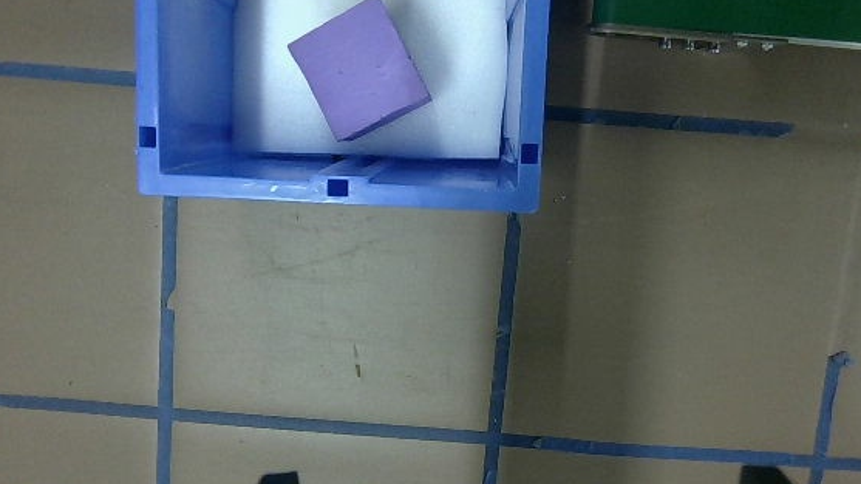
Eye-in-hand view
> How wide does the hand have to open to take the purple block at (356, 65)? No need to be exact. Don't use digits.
fifty-seven millimetres
